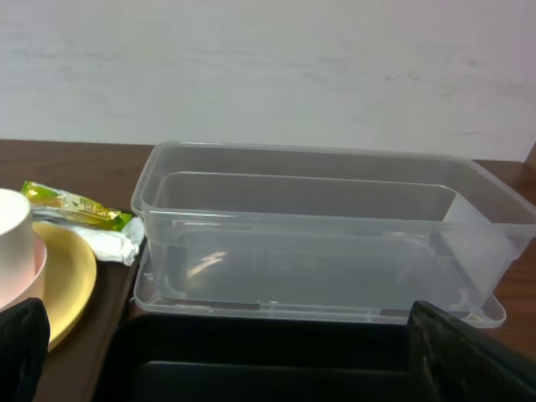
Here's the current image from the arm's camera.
Prompt: The yellow plate @ (x=70, y=279) sideways from the fingers: how far? Give it in m.
Response: Left by 0.132 m

Prompt: How far past the fingertips, in the pointing direction, is the yellow plate @ (x=70, y=279)? Give it in m.
Response: Roughly 0.183 m

